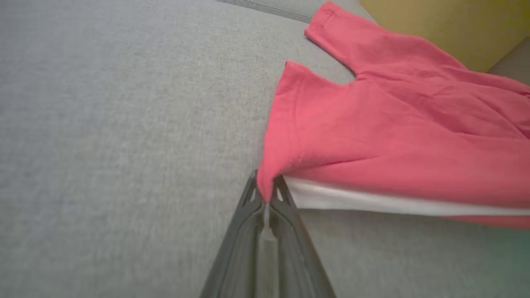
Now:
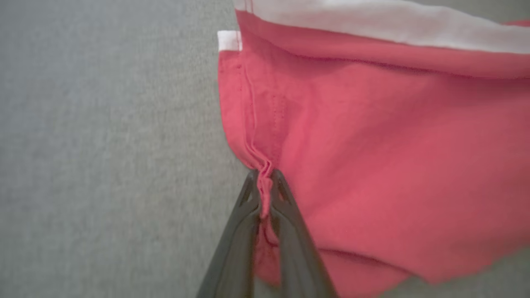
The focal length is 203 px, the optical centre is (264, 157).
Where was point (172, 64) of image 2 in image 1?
[231, 41]
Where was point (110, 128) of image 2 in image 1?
[188, 56]
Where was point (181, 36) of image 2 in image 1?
[238, 30]
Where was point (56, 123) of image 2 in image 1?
[151, 44]
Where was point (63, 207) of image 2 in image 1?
[151, 81]
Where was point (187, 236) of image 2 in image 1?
[229, 115]
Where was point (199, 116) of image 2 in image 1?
[245, 67]
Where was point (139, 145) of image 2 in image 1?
[206, 68]
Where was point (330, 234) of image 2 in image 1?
[318, 132]
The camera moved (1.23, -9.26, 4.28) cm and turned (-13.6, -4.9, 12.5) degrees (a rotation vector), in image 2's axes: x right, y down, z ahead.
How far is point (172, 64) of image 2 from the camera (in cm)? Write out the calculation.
Same point in image 1: (231, 41)
Lens distortion: small
Without the rotation = (231, 41) rotated by (13.6, 4.9, -12.5) degrees = (210, -21)
Parallax in y = -21 - 64 = -85 px
Pixels from centre = -21 - 157 = -178 px
Depth = (focal length * move down - pixels from centre * move ahead) / parallax = (203 * (-9.26) - (-178) * 4.28) / (-85) = (-1879.78 - (-761.84)) / (-85) = -1117.94 / (-85) = 13.2 cm
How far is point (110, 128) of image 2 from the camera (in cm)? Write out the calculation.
Same point in image 1: (188, 56)
Lens distortion: small
Without the rotation = (188, 56) rotated by (13.6, 4.9, -12.5) degrees = (170, 13)
Parallax in y = 13 - 128 = -115 px
Pixels from centre = 13 - 157 = -144 px
Depth = (focal length * move down - pixels from centre * move ahead) / parallax = (203 * (-9.26) - (-144) * 4.28) / (-115) = (-1879.78 - (-616.32)) / (-115) = -1263.46 / (-115) = 11.0 cm
